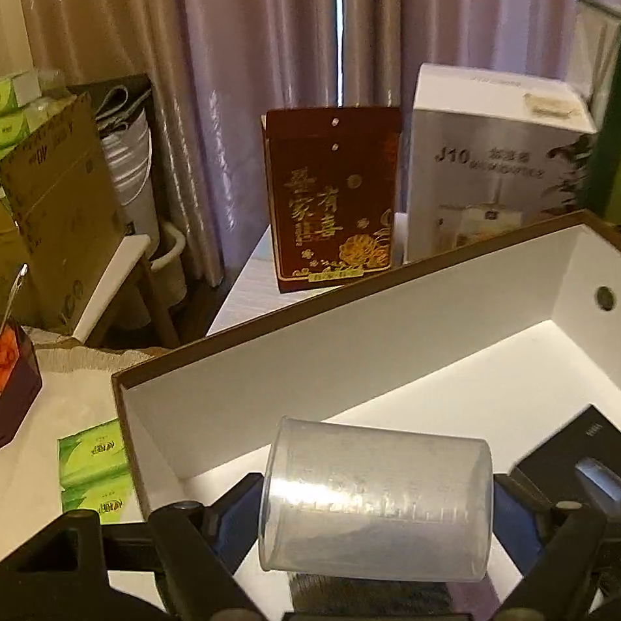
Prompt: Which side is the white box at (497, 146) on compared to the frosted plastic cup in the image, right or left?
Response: Right

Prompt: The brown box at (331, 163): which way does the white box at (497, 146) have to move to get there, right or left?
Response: Left

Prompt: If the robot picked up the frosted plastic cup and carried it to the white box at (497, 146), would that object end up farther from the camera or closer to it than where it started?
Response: Farther

